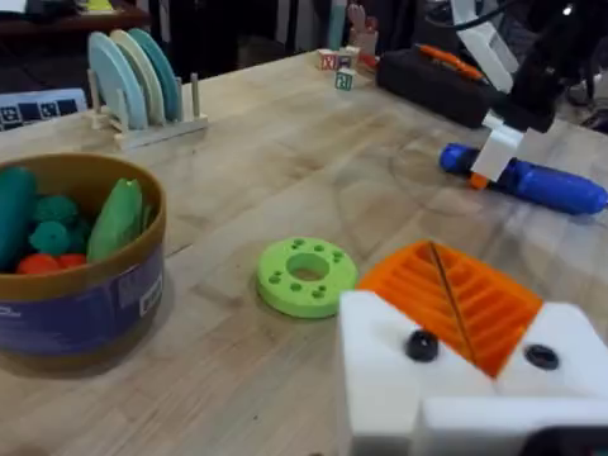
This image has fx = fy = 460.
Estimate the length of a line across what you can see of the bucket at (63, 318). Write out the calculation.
Physical span: about 15.4 cm
Edge pixels: (41, 156), (51, 367)
Apparent span = sqrt((51 - 41)^2 + (367 - 156)^2) = 211 px
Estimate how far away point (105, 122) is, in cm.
60.4
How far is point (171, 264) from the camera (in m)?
0.412
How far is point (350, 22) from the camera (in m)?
1.058
